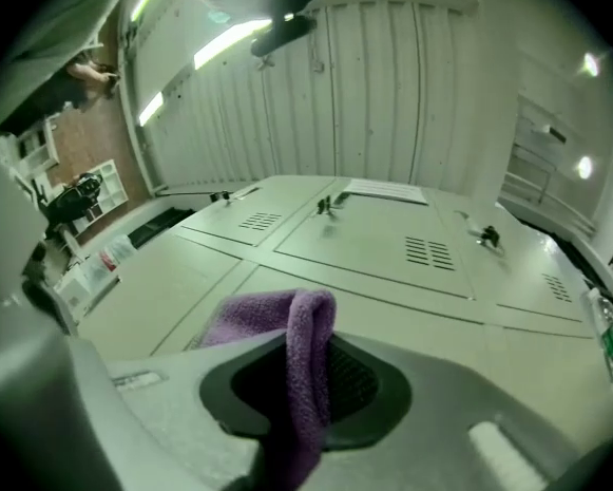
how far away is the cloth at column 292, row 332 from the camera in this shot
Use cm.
8.6 centimetres

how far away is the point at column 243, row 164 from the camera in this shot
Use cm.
200.8 centimetres

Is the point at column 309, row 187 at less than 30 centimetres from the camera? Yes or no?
No

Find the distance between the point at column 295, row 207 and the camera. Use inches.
13.6 inches

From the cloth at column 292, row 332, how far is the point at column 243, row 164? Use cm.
241.9 centimetres

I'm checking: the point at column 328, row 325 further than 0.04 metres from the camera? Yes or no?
Yes

